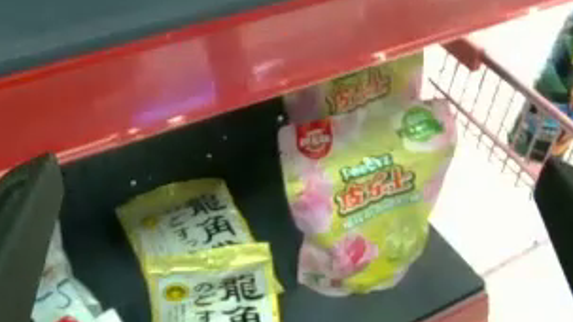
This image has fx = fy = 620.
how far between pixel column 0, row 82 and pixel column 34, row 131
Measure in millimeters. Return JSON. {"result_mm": 22}
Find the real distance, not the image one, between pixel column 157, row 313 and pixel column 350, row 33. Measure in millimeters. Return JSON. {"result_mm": 407}
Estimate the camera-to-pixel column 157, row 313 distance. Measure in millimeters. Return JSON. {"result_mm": 609}
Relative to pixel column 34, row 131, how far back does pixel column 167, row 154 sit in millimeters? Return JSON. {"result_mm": 474}
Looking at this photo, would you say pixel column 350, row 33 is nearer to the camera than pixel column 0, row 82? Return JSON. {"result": false}
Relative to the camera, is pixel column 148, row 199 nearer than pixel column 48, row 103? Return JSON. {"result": false}
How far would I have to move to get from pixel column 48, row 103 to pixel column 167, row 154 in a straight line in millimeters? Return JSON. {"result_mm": 477}
